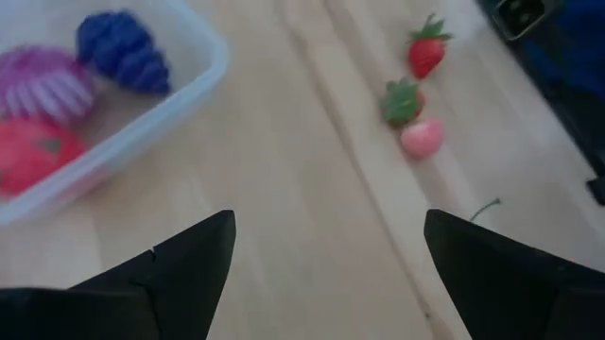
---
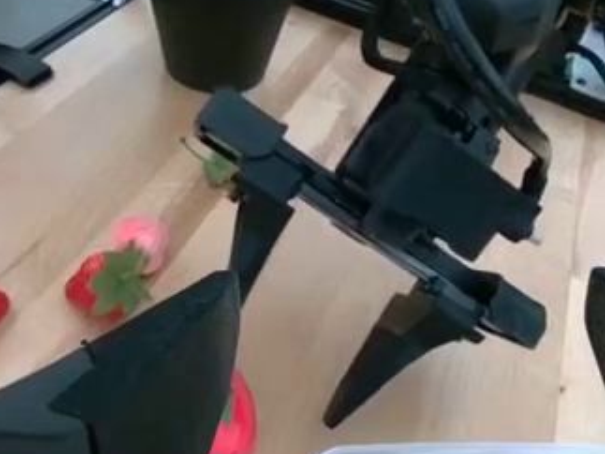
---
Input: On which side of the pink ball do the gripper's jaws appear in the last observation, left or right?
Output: Right
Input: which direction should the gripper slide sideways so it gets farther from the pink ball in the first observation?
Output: Left
